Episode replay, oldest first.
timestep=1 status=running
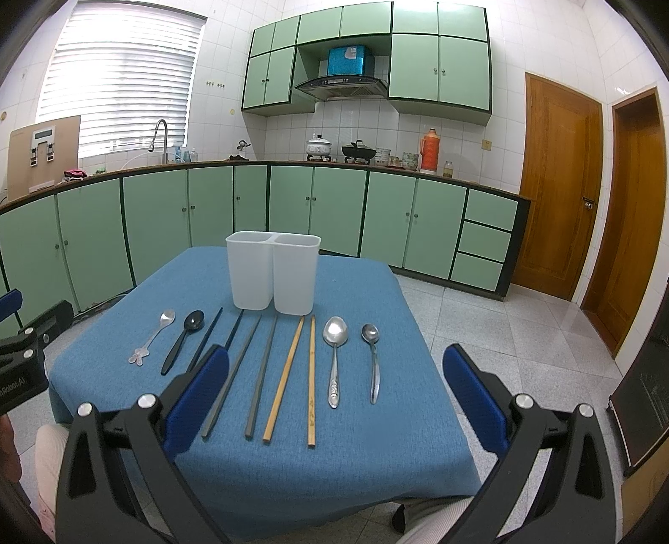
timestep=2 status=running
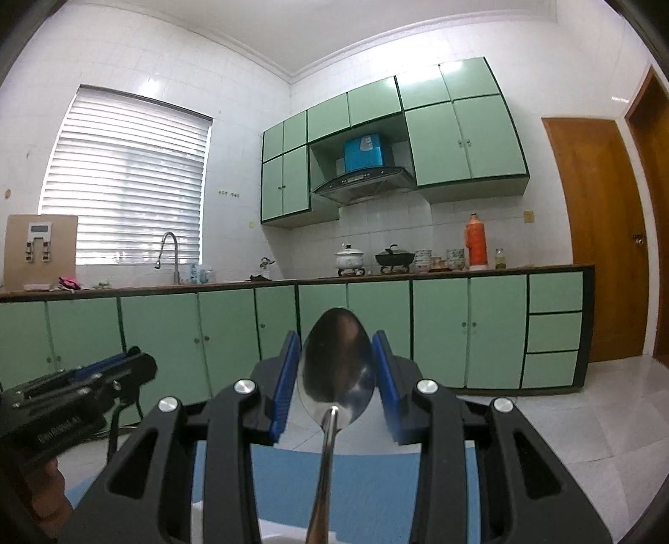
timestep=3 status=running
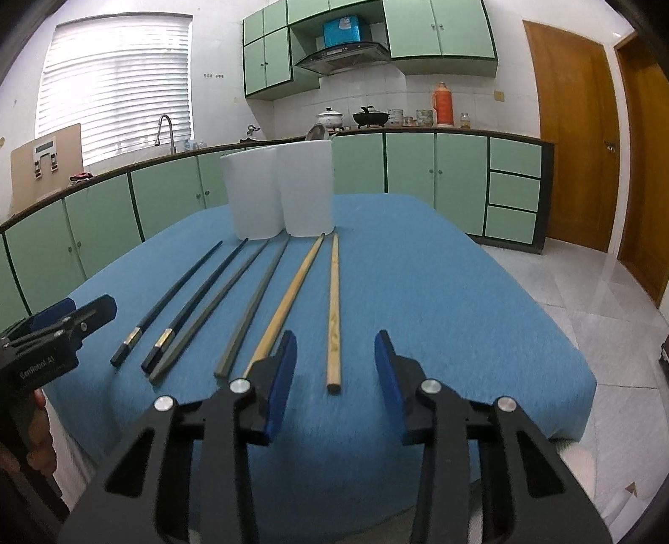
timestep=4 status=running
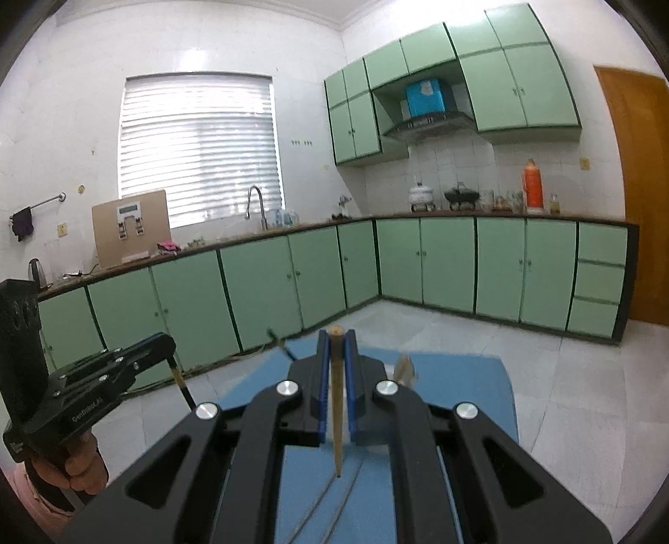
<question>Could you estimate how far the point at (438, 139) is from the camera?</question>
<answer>Approximately 206 cm</answer>
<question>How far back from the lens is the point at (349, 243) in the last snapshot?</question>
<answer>Approximately 211 cm</answer>
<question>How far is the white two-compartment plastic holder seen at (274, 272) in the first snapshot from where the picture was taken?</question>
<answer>Approximately 40 cm</answer>
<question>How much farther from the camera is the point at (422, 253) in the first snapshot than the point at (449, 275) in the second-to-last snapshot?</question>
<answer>161 cm</answer>
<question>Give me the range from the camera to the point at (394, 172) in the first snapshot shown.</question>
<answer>Approximately 172 cm</answer>
